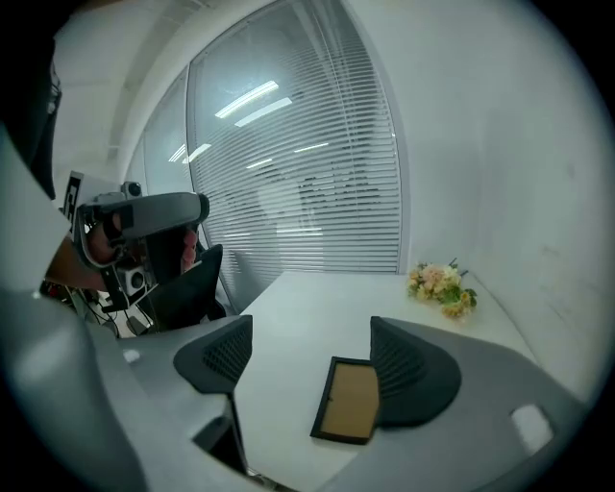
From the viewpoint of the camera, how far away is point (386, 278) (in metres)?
0.496

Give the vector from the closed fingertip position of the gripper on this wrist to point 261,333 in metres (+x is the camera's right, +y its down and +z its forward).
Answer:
(-0.115, 0.188, 0.237)

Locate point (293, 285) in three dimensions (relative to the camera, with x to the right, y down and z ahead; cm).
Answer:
(-5.5, 16.5, 56.2)

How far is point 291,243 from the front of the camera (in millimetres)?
659

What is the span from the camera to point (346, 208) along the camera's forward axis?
0.528 m

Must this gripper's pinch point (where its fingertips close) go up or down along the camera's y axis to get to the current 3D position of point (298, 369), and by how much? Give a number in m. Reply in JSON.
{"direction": "down", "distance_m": 0.202}

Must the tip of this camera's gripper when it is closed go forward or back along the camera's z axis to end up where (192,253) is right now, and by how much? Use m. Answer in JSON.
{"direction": "forward", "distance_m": 0.022}

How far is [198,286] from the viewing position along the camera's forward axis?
644 mm

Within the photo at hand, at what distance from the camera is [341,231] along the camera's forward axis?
0.562 m

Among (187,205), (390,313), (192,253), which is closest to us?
(187,205)

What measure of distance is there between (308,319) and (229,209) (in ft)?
2.252

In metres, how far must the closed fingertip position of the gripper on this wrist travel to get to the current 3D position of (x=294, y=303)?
0.379

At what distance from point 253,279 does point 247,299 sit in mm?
217

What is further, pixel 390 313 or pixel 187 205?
pixel 390 313

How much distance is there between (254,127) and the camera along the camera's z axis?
52.9cm

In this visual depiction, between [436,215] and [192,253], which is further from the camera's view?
[436,215]

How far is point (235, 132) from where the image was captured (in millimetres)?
563

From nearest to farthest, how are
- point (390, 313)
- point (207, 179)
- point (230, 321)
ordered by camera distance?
1. point (230, 321)
2. point (390, 313)
3. point (207, 179)

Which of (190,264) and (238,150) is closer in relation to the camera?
(190,264)

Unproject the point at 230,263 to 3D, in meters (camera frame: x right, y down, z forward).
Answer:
(-0.500, 0.125, 0.869)

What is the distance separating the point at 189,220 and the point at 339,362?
1.113 ft

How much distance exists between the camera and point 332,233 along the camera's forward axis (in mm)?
576

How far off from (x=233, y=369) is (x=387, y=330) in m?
0.086

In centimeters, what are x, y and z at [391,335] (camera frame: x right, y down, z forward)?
(4.3, 4.7, 6.0)

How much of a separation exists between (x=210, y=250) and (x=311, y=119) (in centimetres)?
76.4

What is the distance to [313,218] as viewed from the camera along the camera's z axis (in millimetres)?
585

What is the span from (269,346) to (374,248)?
1.584 feet
